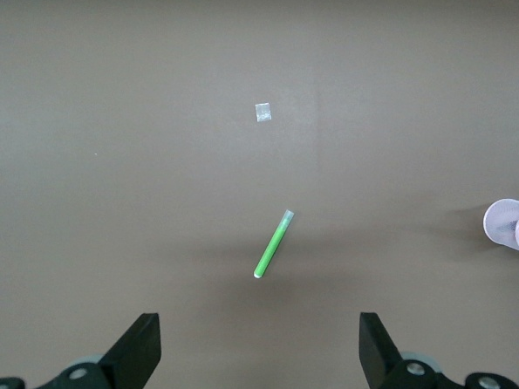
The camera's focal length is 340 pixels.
Prompt: Camera-to-green pen at <273, 244> range?
Response: 22.9 inches

